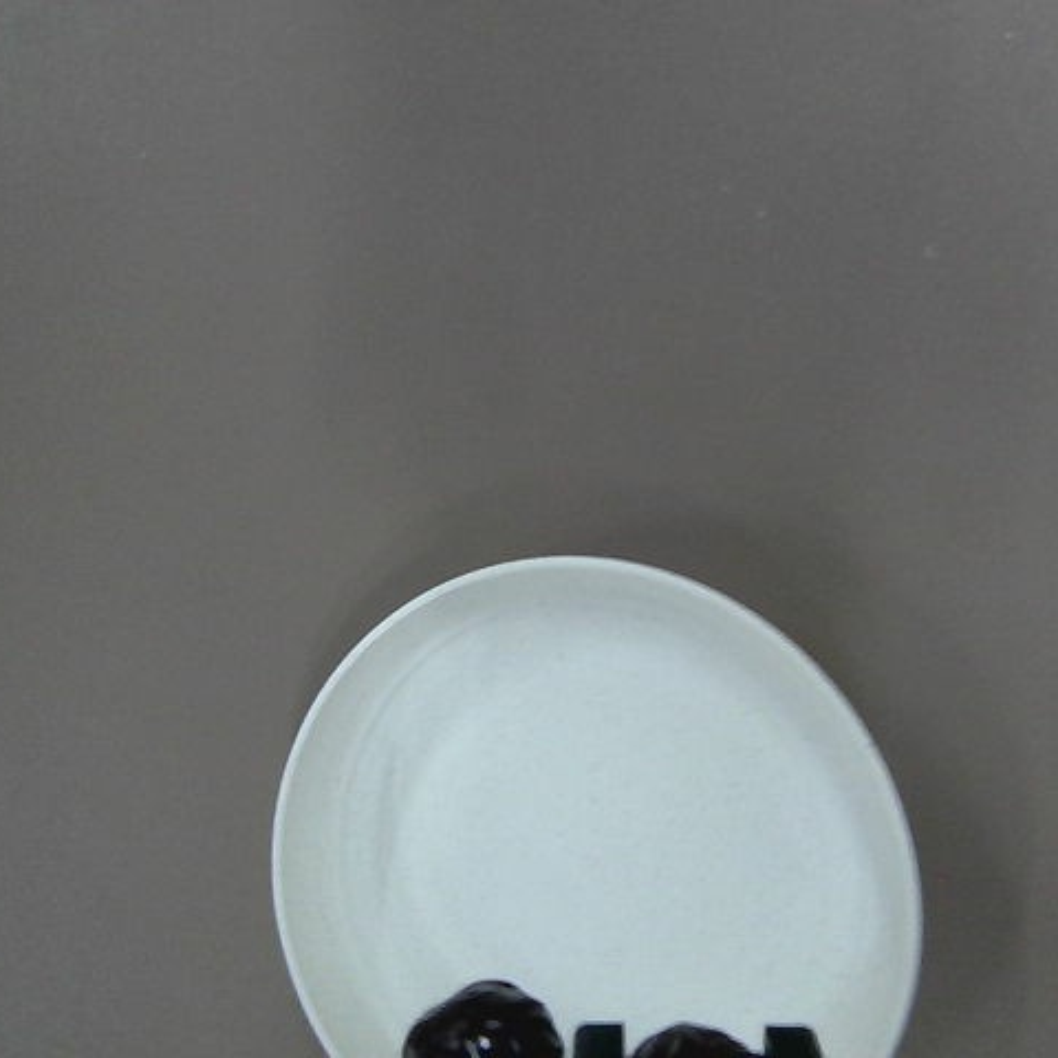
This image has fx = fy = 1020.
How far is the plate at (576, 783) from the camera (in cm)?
31.4
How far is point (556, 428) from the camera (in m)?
0.332
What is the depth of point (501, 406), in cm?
33.6
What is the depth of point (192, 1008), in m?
0.362
